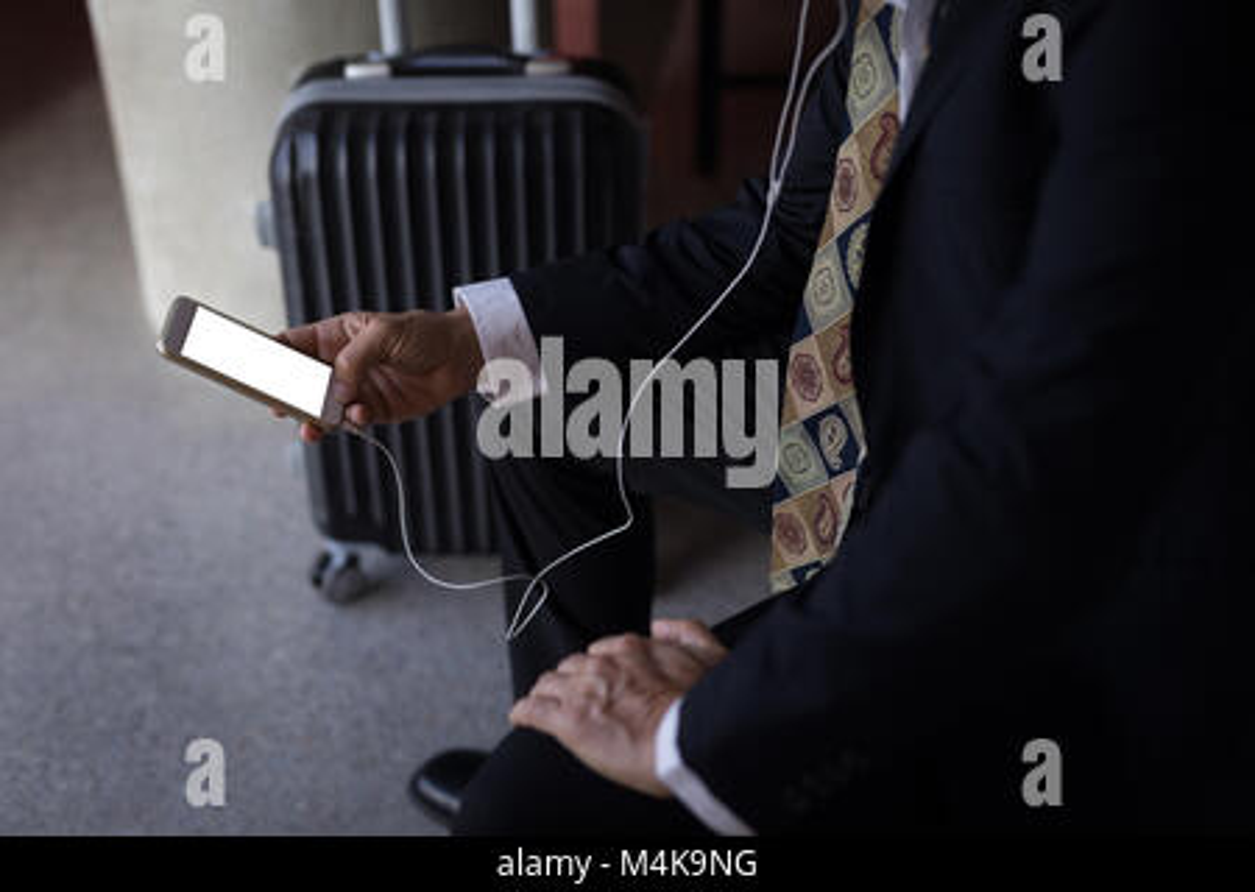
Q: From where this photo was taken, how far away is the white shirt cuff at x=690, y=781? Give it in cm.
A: 119.1 centimetres
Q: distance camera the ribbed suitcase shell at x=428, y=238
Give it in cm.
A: 179.2 centimetres
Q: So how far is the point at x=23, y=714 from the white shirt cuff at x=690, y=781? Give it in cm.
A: 86.5 centimetres
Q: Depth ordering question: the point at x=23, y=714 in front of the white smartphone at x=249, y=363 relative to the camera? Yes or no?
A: no
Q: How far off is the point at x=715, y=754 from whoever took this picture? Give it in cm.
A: 117.9 centimetres
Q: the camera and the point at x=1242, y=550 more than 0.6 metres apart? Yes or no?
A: yes
